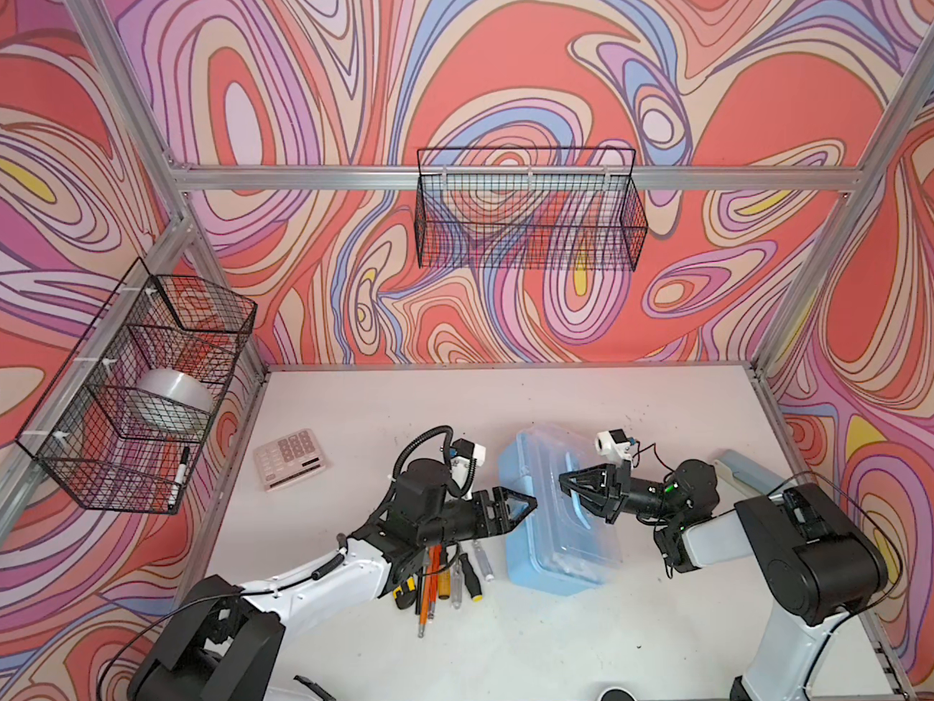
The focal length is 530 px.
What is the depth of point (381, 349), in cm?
124.4
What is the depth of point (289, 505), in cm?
99.8
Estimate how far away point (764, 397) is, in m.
1.230
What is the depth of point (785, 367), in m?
1.198
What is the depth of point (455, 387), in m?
1.270
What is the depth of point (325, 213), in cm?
99.0
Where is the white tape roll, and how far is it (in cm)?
(177, 405), 71.3 cm
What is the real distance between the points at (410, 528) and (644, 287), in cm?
76.7
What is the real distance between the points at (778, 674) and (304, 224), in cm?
103.8
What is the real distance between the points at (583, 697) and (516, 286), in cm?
78.1
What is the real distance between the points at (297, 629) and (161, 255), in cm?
70.3
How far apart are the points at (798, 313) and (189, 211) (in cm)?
123.9
